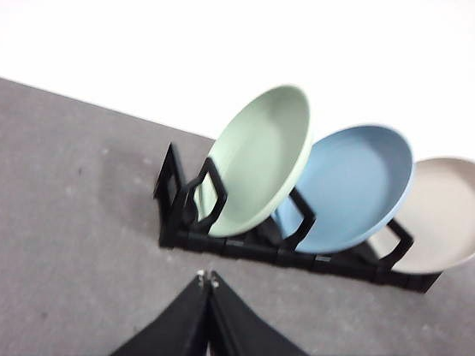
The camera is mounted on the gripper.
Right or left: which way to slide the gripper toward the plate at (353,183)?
Right.
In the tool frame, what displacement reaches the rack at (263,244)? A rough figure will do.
Right by 7 cm; down by 14 cm; forward by 32 cm.
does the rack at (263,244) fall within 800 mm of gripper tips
Yes.
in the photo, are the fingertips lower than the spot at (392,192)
Yes.
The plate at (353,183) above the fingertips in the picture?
Yes.
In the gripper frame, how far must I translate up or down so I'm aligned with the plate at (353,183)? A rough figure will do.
Down by 8 cm.
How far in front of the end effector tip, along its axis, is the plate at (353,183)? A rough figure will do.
38 cm.
